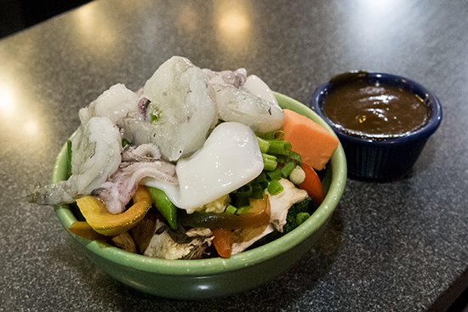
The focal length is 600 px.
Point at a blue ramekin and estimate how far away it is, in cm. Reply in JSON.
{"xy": [382, 148], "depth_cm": 39.2}
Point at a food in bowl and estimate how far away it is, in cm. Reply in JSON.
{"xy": [190, 164], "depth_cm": 30.7}
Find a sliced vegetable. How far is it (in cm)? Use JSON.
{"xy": [229, 218], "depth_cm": 30.7}
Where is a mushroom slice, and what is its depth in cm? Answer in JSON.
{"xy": [177, 248], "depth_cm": 30.6}
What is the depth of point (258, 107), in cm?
32.0
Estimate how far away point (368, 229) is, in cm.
37.8
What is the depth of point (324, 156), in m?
0.346
